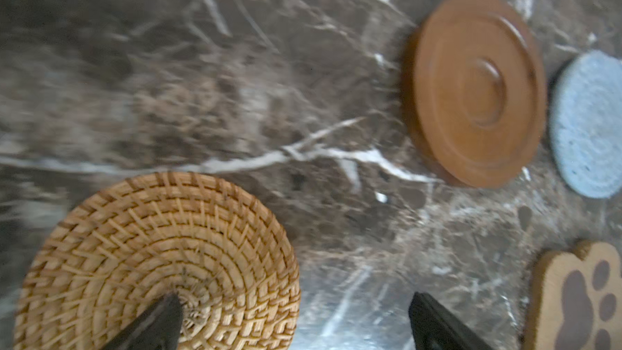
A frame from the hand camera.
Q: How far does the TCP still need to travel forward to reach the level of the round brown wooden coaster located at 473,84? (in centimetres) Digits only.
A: 9.0
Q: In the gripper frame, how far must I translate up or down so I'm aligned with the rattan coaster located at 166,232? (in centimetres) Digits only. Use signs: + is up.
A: +2.7
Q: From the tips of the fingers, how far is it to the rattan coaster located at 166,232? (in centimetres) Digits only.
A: 5.9
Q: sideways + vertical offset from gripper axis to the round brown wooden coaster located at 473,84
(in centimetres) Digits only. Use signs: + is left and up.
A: -11.2, +7.0
